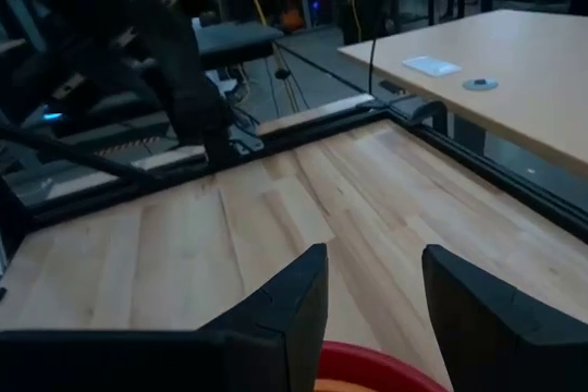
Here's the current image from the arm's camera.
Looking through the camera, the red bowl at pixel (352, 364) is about 22.3cm away.
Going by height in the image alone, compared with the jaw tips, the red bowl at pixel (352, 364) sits lower.
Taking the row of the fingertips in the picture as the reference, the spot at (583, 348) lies below it.
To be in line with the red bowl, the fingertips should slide 0.4cm left.
